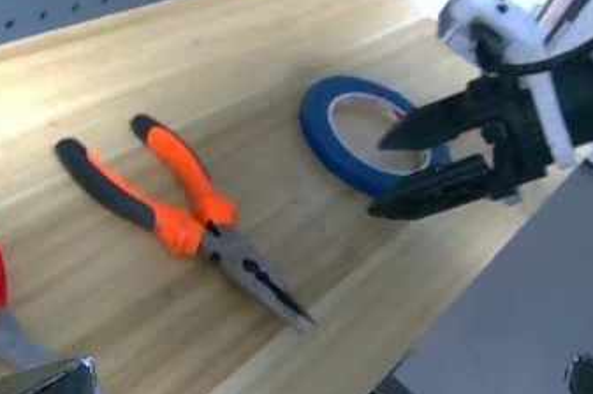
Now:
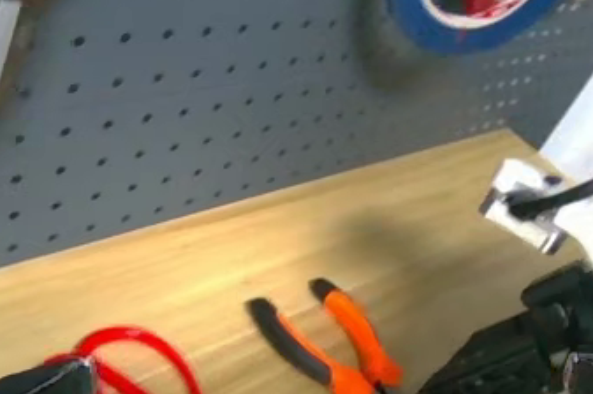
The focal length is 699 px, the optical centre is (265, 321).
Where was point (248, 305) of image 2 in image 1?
[55, 149]
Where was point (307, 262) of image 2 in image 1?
[124, 99]
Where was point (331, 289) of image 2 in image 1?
[154, 126]
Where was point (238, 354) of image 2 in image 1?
[44, 204]
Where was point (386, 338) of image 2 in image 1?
[218, 176]
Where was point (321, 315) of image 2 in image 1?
[143, 156]
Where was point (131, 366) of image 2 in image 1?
out of view
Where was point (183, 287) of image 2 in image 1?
out of view
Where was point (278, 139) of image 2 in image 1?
out of view
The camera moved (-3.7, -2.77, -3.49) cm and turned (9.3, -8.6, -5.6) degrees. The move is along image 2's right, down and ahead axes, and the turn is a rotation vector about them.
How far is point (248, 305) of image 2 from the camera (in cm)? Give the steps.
In image 1: (55, 149)
Lens distortion: small
Corrected for the turn = (55, 149) rotated by (-9.3, 8.6, 5.6) degrees = (181, 256)
Disparity in x = 181 − 248 = -67 px
Pixels from centre = 181 − 265 = -84 px
Depth = (focal length × move right − pixels from centre × move ahead) ÷ disparity = (699 × (-3.7) − (-84) × (-3.49)) ÷ (-67) = (-2586.3 − 293.16) ÷ (-67) = -2879.46 ÷ (-67) = 43.0 cm
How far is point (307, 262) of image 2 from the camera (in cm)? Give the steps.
In image 1: (124, 99)
Lens distortion: small
Corrected for the turn = (124, 99) rotated by (-9.3, 8.6, 5.6) degrees = (250, 214)
Disparity in x = 250 − 307 = -57 px
Pixels from centre = 250 − 265 = -15 px
Depth = (focal length × move right − pixels from centre × move ahead) ÷ disparity = (699 × (-3.7) − (-15) × (-3.49)) ÷ (-57) = (-2586.3 − 52.35) ÷ (-57) = -2638.65 ÷ (-57) = 46.3 cm
